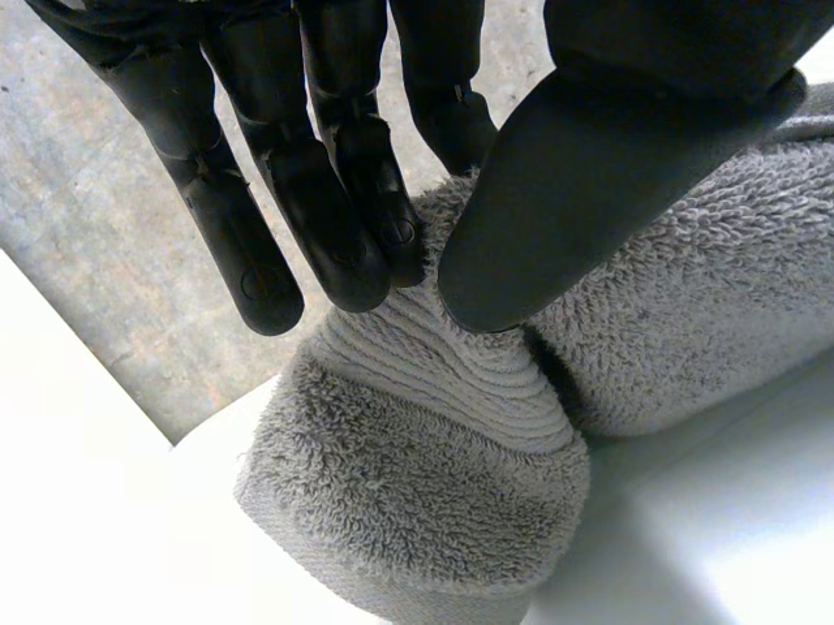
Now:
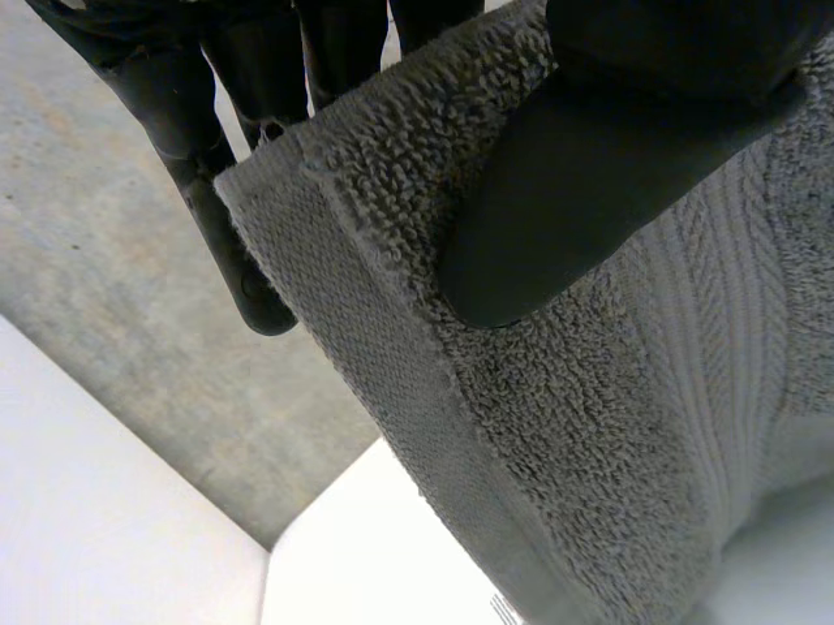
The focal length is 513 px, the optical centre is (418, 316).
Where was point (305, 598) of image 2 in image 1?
[182, 495]
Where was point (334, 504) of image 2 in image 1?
[242, 412]
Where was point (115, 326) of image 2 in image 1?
[41, 185]
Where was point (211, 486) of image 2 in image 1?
[124, 371]
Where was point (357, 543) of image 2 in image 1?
[245, 452]
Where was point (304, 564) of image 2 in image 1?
[195, 463]
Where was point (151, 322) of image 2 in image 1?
[81, 189]
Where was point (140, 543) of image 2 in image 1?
[18, 409]
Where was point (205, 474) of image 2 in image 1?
[119, 358]
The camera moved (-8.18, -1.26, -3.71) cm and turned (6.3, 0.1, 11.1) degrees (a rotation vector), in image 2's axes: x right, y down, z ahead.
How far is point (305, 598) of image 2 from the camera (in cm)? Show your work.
In image 1: (182, 495)
Lens distortion: small
With the camera's turn undone = (182, 495) rotated by (-6.3, -0.1, -11.1) degrees = (215, 606)
Shift in x = 215 − 305 = -90 px
Pixels from centre = 215 − 418 = -203 px
Depth = (focal length × move right − pixels from centre × move ahead) / shift = (513 × (-8.18) − (-203) × (-3.71)) / (-90) = (-4196.34 − 753.13) / (-90) = -4949.47 / (-90) = 55.0 cm
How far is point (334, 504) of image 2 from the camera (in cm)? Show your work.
In image 1: (242, 412)
Lens distortion: small
With the camera's turn undone = (242, 412) rotated by (-6.3, -0.1, -11.1) degrees = (264, 505)
Shift in x = 264 − 334 = -70 px
Pixels from centre = 264 − 418 = -154 px
Depth = (focal length × move right − pixels from centre × move ahead) / shift = (513 × (-8.18) − (-154) × (-3.71)) / (-70) = (-4196.34 − 571.34) / (-70) = -4767.68 / (-70) = 68.1 cm
